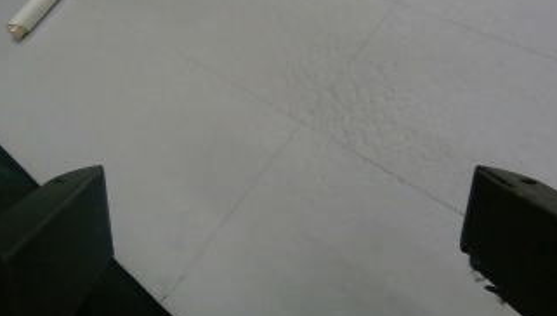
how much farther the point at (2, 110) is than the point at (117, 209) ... 3.8 cm
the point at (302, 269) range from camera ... 16.5 cm
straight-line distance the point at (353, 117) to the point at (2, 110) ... 21.6 cm
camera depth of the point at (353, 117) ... 19.2 cm
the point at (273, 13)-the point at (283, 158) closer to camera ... The point at (283, 158)
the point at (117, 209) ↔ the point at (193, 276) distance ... 5.6 cm
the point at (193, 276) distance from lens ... 17.0 cm
